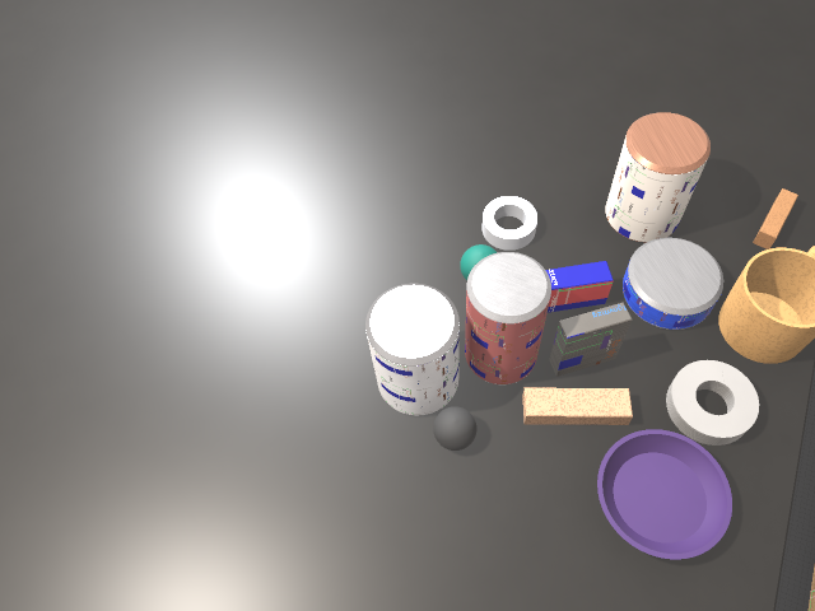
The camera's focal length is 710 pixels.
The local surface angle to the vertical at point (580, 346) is 0 degrees.
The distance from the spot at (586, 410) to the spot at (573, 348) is 5.5 centimetres.
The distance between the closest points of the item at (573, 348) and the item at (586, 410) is 1.9 centimetres.
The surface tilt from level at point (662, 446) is 48 degrees.
